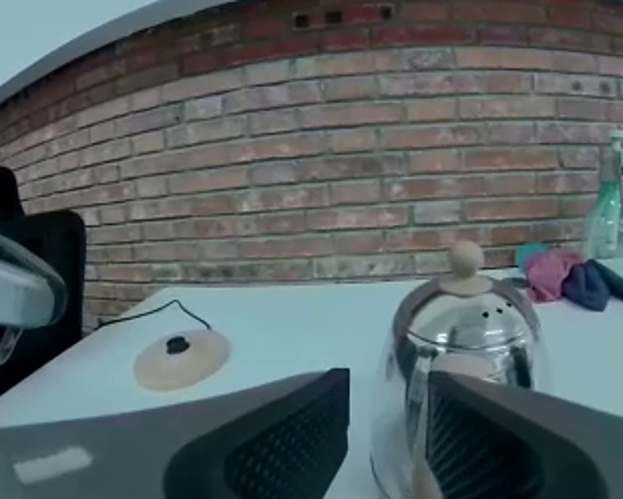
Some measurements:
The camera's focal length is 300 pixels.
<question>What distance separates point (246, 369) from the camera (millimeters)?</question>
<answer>Roughly 472mm.</answer>
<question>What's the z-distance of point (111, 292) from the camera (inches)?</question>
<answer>Roughly 38.0in.</answer>
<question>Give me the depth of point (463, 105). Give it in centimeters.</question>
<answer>Roughly 56.3cm.</answer>
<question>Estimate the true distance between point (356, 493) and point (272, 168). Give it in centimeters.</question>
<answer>Roughly 64.0cm.</answer>
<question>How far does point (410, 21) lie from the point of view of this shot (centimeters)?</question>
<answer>Roughly 54.3cm.</answer>
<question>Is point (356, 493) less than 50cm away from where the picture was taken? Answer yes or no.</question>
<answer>Yes.</answer>
